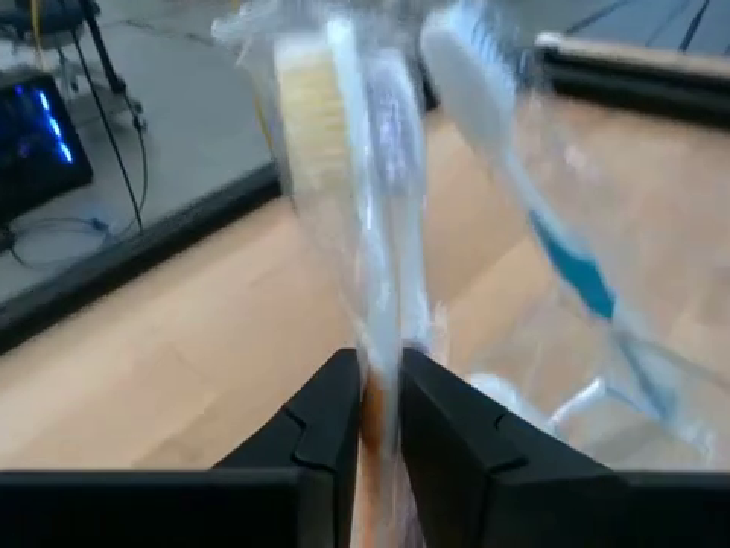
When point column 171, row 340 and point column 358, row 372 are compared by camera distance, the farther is point column 171, row 340.
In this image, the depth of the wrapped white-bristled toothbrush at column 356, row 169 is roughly 10.4 cm.
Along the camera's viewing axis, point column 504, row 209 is 33.8 cm out.
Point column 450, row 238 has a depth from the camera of 31.4 cm.
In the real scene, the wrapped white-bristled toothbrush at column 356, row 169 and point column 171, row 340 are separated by 19.0 cm, point to point.
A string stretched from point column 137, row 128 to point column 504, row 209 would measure 269.7 cm.
